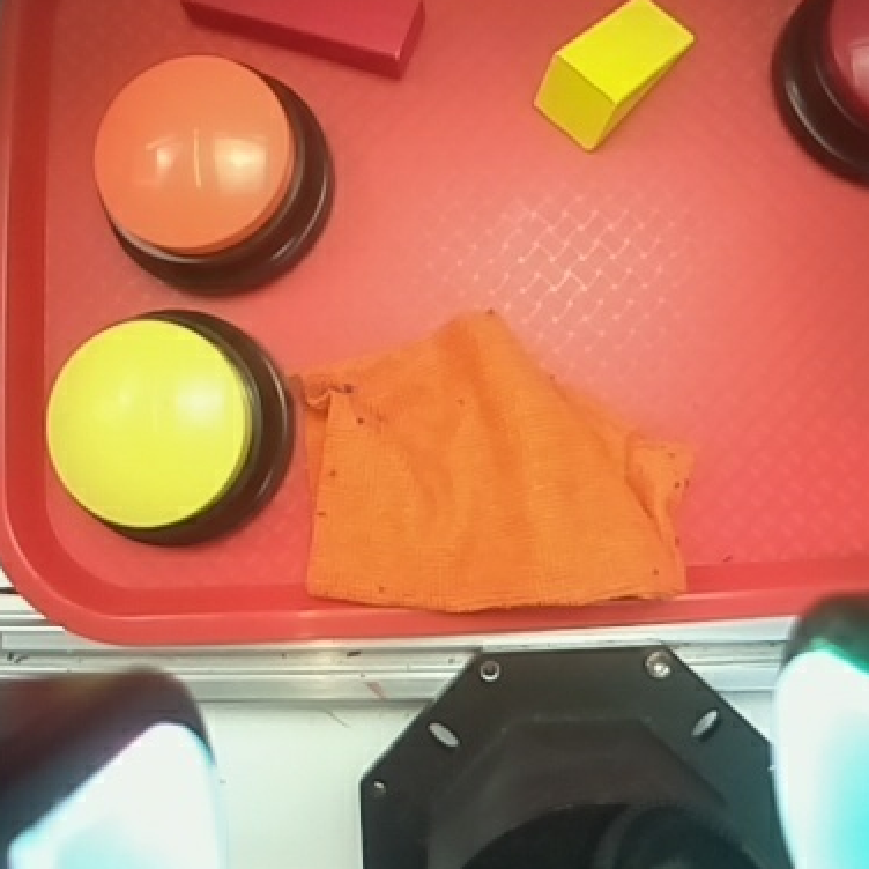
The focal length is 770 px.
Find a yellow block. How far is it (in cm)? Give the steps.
Location: (597, 79)
Edge pixels: (555, 124), (660, 10)
Size in pixels = sqrt((660 - 555)^2 + (124 - 10)^2) = 155 px
Real size: about 6.0 cm
Depth = focal length * real size / size in pixels = 770 * 6.0 / 155 = 29.8 cm
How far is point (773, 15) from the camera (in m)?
0.30
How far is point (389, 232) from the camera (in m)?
0.29
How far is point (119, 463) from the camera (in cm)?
24.9
